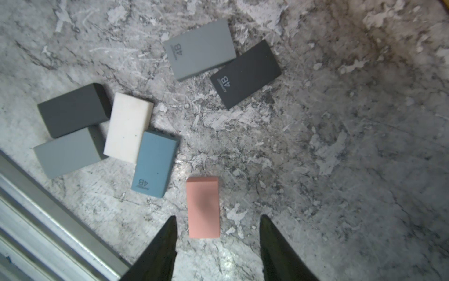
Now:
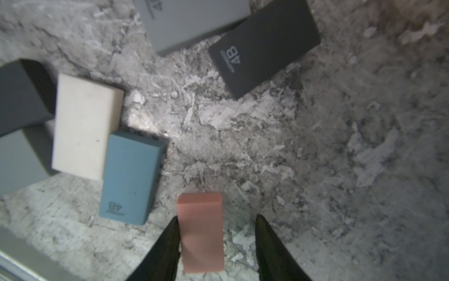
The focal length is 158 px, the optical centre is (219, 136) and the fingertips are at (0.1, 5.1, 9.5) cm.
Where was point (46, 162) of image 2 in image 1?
[100, 150]
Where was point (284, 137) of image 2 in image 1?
[263, 136]
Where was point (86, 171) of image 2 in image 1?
[126, 157]
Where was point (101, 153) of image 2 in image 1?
[137, 144]
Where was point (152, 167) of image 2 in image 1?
[170, 155]
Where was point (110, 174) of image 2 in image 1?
[141, 159]
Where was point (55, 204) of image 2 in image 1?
[98, 183]
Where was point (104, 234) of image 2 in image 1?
[131, 208]
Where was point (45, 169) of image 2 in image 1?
[98, 155]
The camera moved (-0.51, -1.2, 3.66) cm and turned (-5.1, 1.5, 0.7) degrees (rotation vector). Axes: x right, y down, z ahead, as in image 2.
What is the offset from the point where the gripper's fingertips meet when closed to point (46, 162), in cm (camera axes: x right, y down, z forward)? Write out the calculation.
In image 1: (100, 150)
Lens distortion: small
Without the rotation = (100, 150) rotated by (5.1, -1.5, -0.7) degrees = (94, 138)
Shift in x = 94 − 46 = 48 px
Pixels from centre = 94 − 219 = -125 px
Depth = (focal length × move right − pixels from centre × move ahead) / shift = (158 × (-0.51) − (-125) × 3.66) / 48 = (-80.58 − (-457.5)) / 48 = 376.92 / 48 = 7.9 cm
Right of the camera = (x − centre x) × depth / focal length = (46 − 219) × 7.9 / 158 = -8.7 cm
Down from the camera = (y − centre y) × depth / focal length = (162 − 136) × 7.9 / 158 = 1.3 cm
From the fingertips = (right, down, depth) − fingertips = (-8.7, 1.3, 7.9) − (0.1, 5.1, 9.5) = (-8.8, -3.8, -1.6) cm
Between the fingers? no
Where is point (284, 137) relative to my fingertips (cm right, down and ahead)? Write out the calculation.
In image 1: (263, 136)
Lens distortion: small
Without the rotation = (263, 136) rotated by (5.1, -1.5, -0.7) degrees = (259, 121)
Shift in x = 259 − 284 = -25 px
Pixels from centre = 259 − 219 = 40 px
Depth = (focal length × move right − pixels from centre × move ahead) / shift = (158 × (-0.51) − 40 × 3.66) / (-25) = (-80.58 − 146.4) / (-25) = -226.98 / (-25) = 9.1 cm
Right of the camera = (x − centre x) × depth / focal length = (284 − 219) × 9.1 / 158 = 3.7 cm
Down from the camera = (y − centre y) × depth / focal length = (137 − 136) × 9.1 / 158 = 0.1 cm
From the fingertips = (right, down, depth) − fingertips = (3.7, 0.1, 9.1) − (0.1, 5.1, 9.5) = (3.6, -5.0, -0.4) cm
Between the fingers? no
